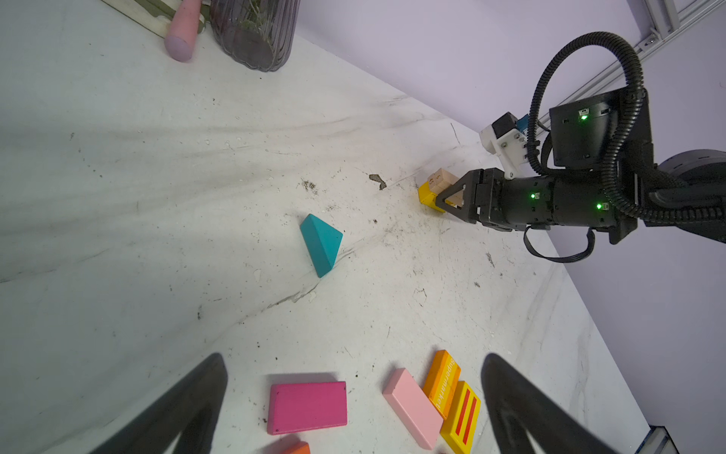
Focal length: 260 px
**Is the gripper currently to the right of the magenta block near (306, 405), so that it must move left?**
yes

**Along the approach axis only, how far from the fingertips to the yellow block near (459, 424)? Report lengths in metres.**
0.08

**Tool tip moves 0.4 metres along its heading. Still short of the teal triangle near (321, 237) afterwards?**
no

**how much further forward from the fingertips to the magenta block near (306, 405)
Report lengths in metres.**
0.06

**If the gripper were to line up with the yellow block near (459, 424), would it shift left or right?**
right

